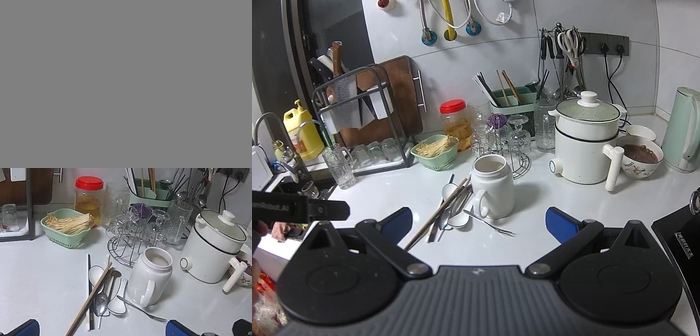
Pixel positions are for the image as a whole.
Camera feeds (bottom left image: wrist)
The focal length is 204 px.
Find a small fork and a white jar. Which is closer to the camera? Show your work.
Small fork: pixel (143, 310), depth: about 46.7 cm
White jar: pixel (150, 275), depth: about 41.8 cm
Comparison: 41.8 < 46.7
Closer: white jar
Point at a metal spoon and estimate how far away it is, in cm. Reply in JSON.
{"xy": [101, 302], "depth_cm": 46.2}
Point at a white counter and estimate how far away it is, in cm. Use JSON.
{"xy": [1, 289], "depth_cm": 44.3}
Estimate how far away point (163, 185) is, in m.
0.688
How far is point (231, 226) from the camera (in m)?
0.484
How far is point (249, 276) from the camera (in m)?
0.533
